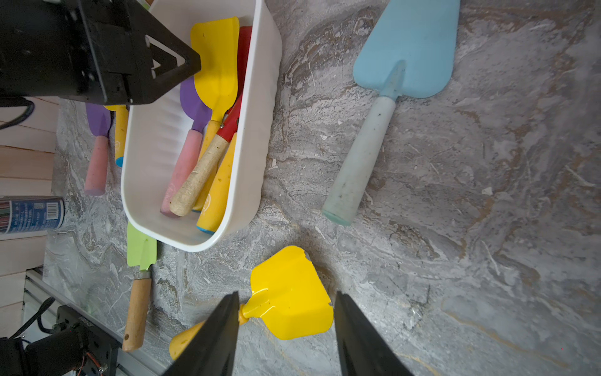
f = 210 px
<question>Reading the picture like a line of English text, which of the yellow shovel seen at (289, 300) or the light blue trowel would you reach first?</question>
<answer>The yellow shovel.</answer>
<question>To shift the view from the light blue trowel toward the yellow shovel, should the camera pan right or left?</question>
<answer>Left.</answer>
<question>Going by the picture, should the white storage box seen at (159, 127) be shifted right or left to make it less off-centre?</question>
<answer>Right.</answer>
